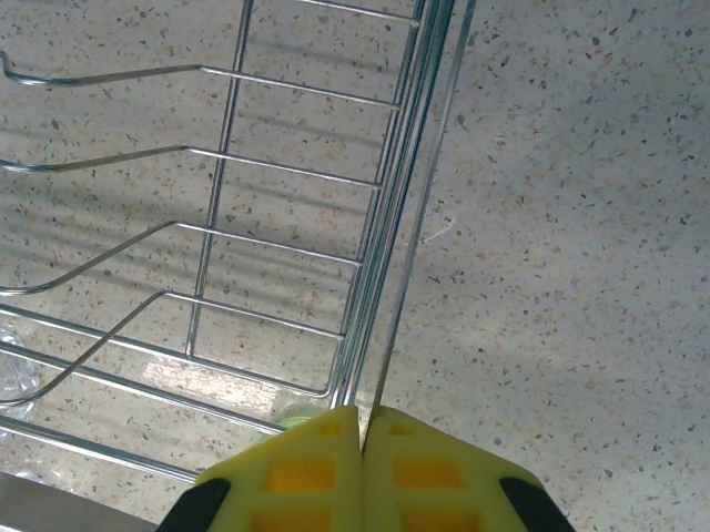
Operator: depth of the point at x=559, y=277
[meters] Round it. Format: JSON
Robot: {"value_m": 0.18}
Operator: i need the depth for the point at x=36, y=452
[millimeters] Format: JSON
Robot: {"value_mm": 234}
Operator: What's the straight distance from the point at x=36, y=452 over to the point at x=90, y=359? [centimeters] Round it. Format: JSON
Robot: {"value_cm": 7}
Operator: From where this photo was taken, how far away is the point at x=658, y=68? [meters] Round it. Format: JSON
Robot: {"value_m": 0.17}
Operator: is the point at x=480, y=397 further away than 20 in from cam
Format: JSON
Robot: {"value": false}
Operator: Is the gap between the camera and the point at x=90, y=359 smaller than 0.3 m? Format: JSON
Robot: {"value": true}
